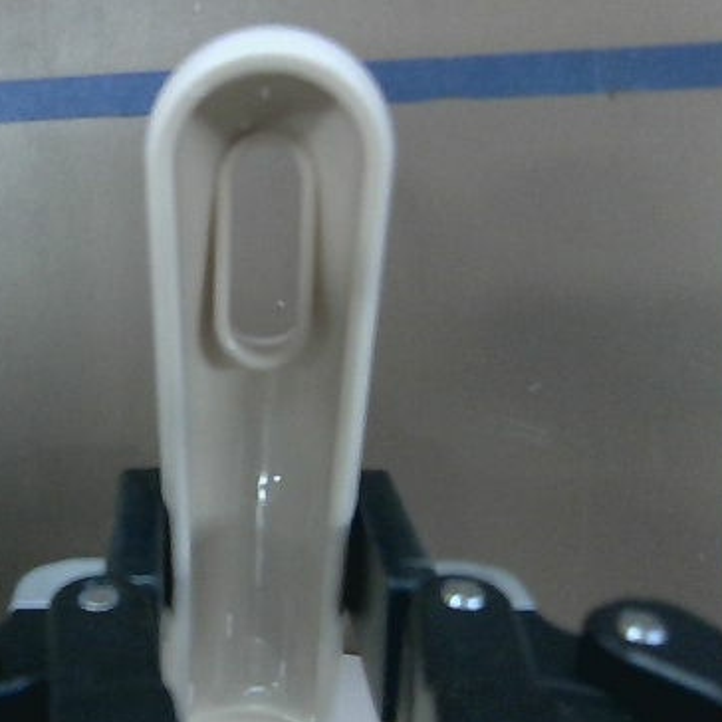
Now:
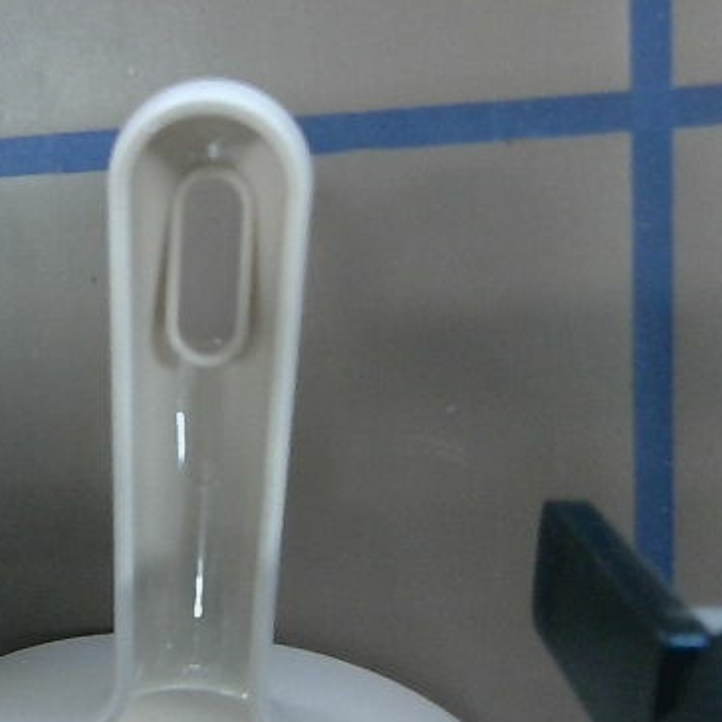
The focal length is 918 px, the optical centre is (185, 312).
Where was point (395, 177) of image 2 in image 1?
[484, 130]
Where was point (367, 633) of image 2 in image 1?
hidden
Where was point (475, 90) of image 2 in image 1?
[577, 35]
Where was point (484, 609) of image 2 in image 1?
[558, 604]
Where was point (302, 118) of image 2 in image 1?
[380, 65]
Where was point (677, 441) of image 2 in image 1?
out of view
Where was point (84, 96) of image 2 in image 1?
[146, 33]
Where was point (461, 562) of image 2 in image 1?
[535, 552]
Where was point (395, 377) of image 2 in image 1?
[473, 350]
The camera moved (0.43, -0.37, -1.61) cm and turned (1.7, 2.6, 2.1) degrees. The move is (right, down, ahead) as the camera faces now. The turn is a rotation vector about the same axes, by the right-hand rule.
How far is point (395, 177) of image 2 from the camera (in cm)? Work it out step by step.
Same point in image 1: (484, 130)
Lens distortion: small
Corrected for the turn = (484, 130) rotated by (-1.7, -2.6, -2.1) degrees = (431, 151)
Shift in x = 431 - 395 = 36 px
Pixels from centre = 431 - 185 = 246 px
Depth = (focal length * move right - pixels from centre * move ahead) / shift = (918 * 0.43 - 246 * (-1.61)) / 36 = (394.74 - (-396.06)) / 36 = 790.8 / 36 = 22.0 cm
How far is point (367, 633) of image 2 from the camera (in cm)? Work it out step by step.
Same point in image 1: hidden, so can't triangulate
Estimated depth ≈ 24.0 cm
